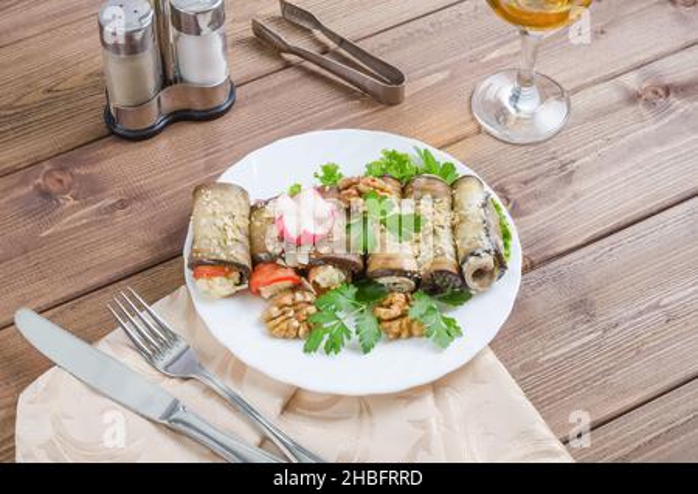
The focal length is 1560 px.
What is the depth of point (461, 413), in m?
1.03
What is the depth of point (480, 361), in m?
1.05
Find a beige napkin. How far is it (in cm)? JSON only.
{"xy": [309, 418], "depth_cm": 102.8}
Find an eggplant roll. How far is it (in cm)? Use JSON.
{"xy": [435, 235], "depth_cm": 107.5}
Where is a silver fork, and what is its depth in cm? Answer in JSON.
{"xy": [190, 365], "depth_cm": 103.9}
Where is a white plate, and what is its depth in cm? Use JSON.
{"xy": [346, 364], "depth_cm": 102.7}
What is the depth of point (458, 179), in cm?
111.4
